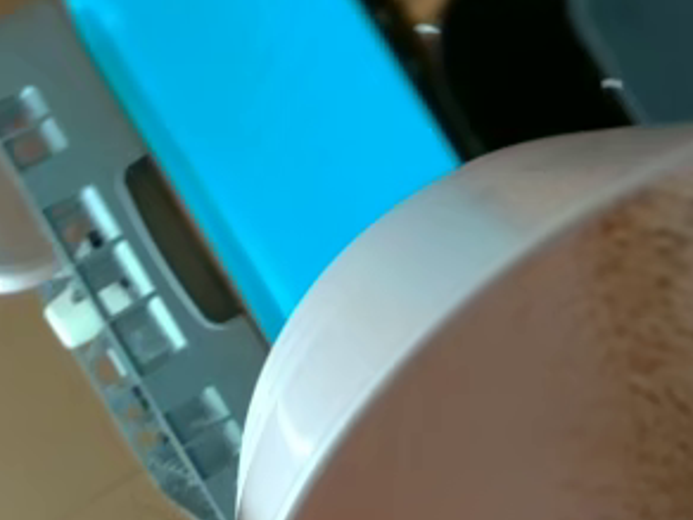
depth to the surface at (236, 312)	634 mm.
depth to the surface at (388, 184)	343 mm.
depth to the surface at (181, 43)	458 mm.
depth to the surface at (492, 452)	137 mm.
